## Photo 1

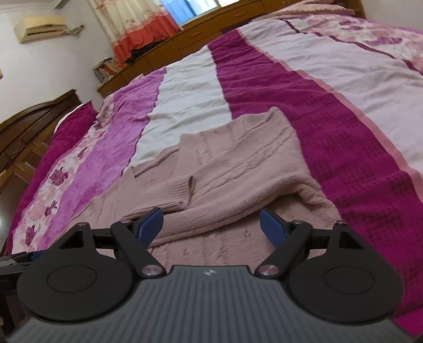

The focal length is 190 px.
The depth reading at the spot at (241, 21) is 184.7 centimetres.
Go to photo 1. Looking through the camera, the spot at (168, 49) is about 201.2 centimetres away.
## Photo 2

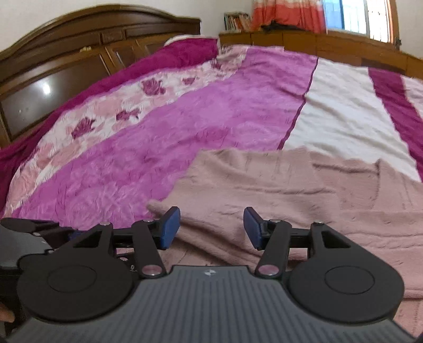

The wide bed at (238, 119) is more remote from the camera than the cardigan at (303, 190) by 23.4 centimetres.
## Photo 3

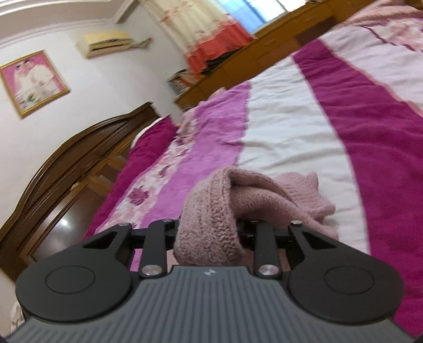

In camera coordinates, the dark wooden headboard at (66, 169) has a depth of 113.3 centimetres.
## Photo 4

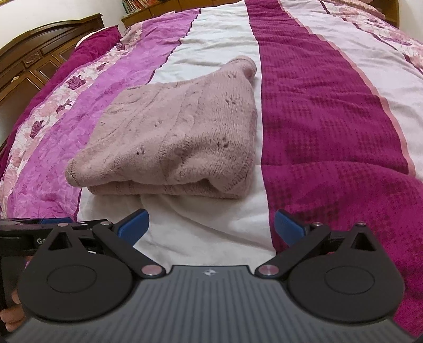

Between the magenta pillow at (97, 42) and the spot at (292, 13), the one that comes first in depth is the spot at (292, 13).
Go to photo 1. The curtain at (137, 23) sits 192.8 centimetres from the camera.
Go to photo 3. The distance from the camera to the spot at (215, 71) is 220.7 centimetres.
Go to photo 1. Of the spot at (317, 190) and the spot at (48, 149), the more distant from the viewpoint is the spot at (48, 149).
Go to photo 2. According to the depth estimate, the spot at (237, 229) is 18.2 centimetres from the camera.
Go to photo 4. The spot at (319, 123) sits 20.6 centimetres from the camera.
